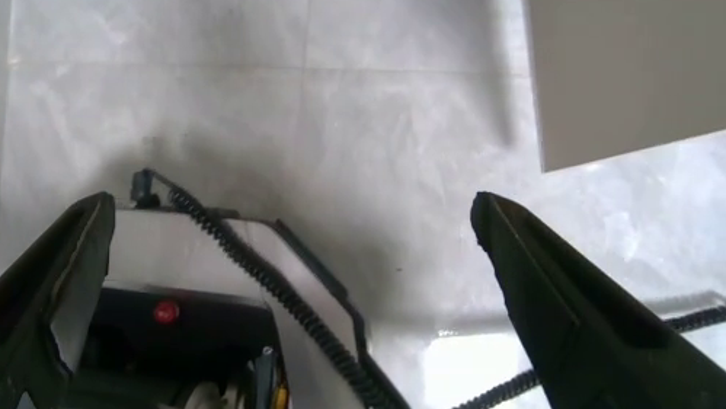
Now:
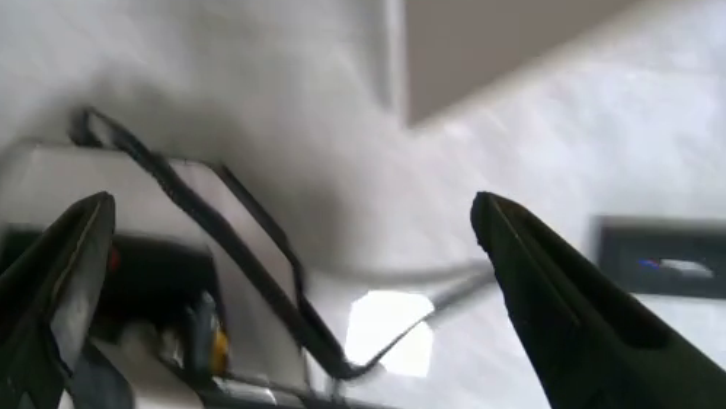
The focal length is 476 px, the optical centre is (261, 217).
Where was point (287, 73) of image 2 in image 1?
[399, 115]
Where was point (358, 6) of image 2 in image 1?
[471, 43]
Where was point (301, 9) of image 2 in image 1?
[411, 51]
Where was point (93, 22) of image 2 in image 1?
[202, 78]
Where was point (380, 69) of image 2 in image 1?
[499, 105]
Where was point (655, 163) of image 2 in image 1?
out of view
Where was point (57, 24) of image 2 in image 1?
[167, 82]
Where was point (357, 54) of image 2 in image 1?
[473, 91]
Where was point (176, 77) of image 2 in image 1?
[286, 126]
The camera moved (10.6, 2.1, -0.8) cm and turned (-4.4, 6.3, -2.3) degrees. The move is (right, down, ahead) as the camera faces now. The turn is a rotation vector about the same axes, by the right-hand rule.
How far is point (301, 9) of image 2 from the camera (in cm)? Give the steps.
Match in image 1: (411, 51)
Lens distortion: small
Without the rotation = (411, 51) rotated by (4.4, -6.3, 2.3) degrees = (366, 20)
Disparity in x = 366 - 301 = 65 px
Pixels from centre = 366 - 261 = 105 px
Depth = (focal length * move right - pixels from centre * move ahead) / disparity = (476 * 10.6 - 105 * (-0.8)) / 65 = (5045.6 - (-84)) / 65 = 5129.6 / 65 = 78.9 cm
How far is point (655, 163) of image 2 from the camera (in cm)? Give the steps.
Match in image 1: out of view, so can't triangulate
Depth: about 71.7 cm
